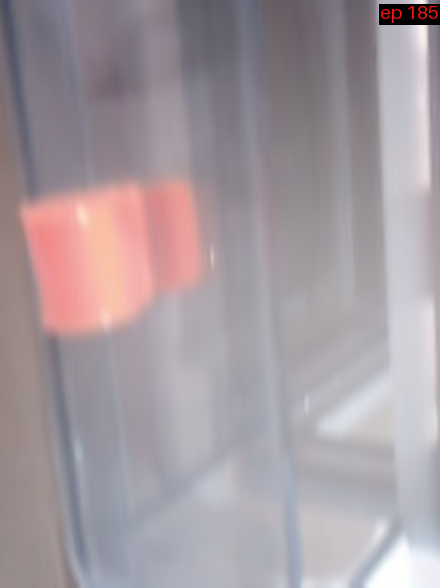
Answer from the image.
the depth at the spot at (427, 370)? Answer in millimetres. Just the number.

132

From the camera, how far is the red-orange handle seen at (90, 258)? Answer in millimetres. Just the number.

115

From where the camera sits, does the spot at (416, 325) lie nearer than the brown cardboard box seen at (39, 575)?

yep

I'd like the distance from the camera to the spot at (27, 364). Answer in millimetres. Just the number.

167

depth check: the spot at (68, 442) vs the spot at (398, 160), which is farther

spot at (68, 442)

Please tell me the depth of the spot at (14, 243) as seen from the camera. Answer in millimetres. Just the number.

162

